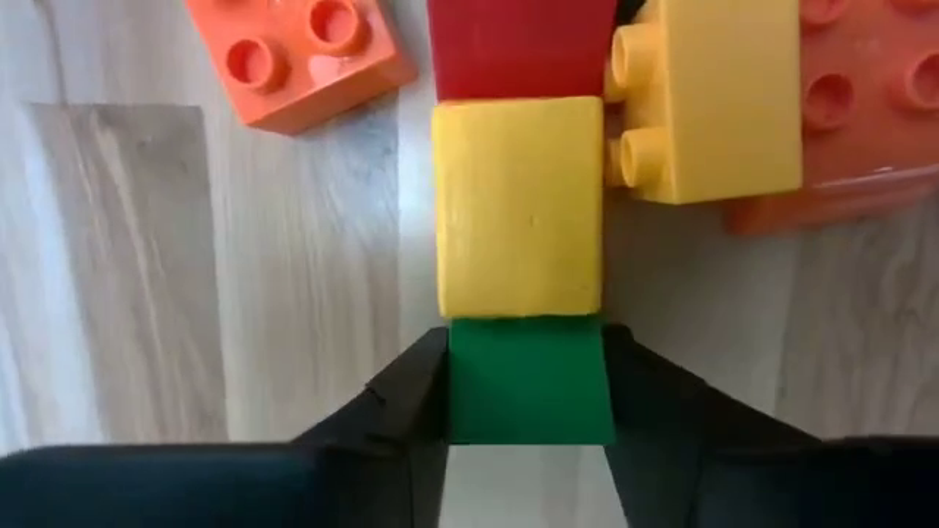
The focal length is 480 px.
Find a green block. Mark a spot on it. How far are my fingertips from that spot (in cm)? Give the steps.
Where the fingertips would meet: at (518, 351), depth ≈ 11.0 cm
Green block: at (530, 390), depth ≈ 8.2 cm
Forward = object depth - fingertip depth = 8.2 - 11.0 = -2.8 cm
Right of the fingertips ≈ 0.0 cm
Down from the fingertips ≈ 0.2 cm
Distance = √(forward² + right² + down²) = √((-2.8)² + 0.0² + 0.2²) = 2.8 cm
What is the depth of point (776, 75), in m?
0.066
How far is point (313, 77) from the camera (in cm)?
7.9
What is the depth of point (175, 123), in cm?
10.1
